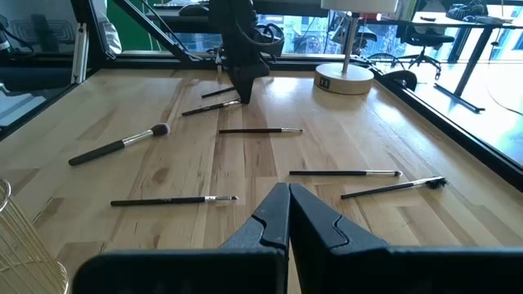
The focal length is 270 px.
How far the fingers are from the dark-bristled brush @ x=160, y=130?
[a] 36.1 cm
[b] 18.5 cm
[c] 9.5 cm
a

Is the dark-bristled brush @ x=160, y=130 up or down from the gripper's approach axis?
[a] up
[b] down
b

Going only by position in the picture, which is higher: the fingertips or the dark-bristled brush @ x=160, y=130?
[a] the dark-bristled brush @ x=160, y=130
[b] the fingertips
a

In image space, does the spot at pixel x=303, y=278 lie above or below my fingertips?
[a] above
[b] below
b

